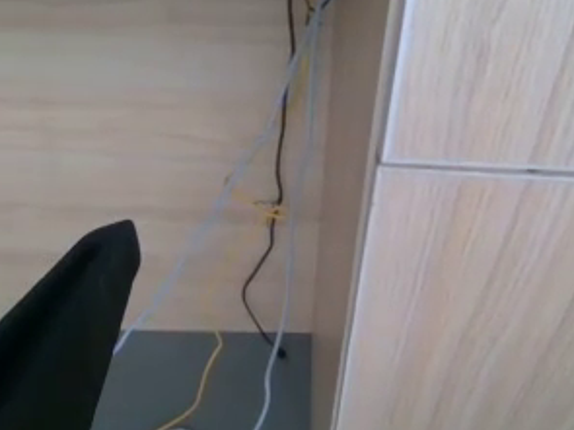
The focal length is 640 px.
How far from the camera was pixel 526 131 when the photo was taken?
36.8 cm

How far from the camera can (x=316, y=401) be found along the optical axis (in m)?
0.94

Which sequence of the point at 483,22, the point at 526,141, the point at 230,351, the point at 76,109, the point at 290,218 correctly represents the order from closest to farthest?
the point at 483,22, the point at 526,141, the point at 76,109, the point at 290,218, the point at 230,351

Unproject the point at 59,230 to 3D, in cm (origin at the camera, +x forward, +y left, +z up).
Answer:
(109.2, 36.2, -3.0)

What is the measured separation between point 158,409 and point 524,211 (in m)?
0.88

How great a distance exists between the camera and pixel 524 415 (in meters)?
0.57

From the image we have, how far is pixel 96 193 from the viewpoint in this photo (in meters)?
1.04

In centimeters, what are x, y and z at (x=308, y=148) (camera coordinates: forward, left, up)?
(95.5, -3.4, 9.0)

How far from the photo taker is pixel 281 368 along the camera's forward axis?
118.1 cm

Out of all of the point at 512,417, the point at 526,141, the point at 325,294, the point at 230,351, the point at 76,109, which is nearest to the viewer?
the point at 526,141

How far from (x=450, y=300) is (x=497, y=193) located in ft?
0.34

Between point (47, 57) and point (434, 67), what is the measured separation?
68.6 cm

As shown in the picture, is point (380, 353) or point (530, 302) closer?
point (530, 302)

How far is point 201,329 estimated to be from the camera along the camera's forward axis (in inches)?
48.85

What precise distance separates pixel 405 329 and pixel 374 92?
7.78 inches

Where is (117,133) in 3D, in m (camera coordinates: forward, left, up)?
(0.965, 0.235, 0.110)

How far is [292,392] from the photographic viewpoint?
1.15m

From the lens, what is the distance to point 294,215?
103.8 cm

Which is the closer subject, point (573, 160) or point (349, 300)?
point (573, 160)

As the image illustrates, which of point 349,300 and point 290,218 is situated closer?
point 349,300

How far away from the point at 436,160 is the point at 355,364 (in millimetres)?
212

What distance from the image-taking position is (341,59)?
2.075ft

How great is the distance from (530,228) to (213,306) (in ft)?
2.78
